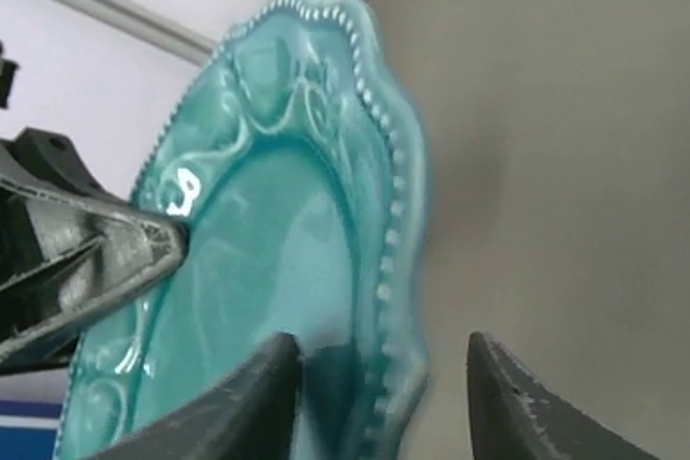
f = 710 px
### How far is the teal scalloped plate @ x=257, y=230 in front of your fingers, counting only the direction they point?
2.2 inches along the approach axis.

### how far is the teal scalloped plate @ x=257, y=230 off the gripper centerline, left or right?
From here, 1.5 inches left.

